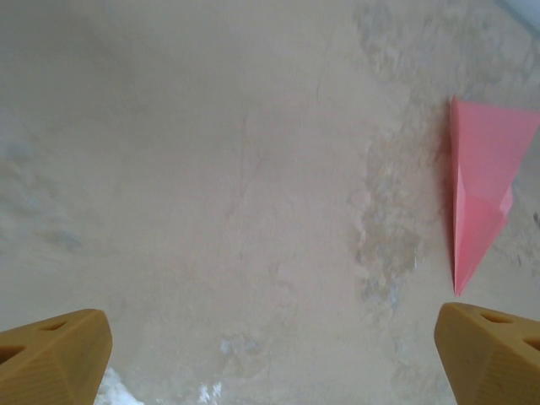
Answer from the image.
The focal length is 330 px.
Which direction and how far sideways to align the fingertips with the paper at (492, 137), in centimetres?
24.1 right
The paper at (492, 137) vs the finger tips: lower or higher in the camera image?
higher
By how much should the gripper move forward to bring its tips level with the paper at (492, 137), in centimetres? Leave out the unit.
27.8
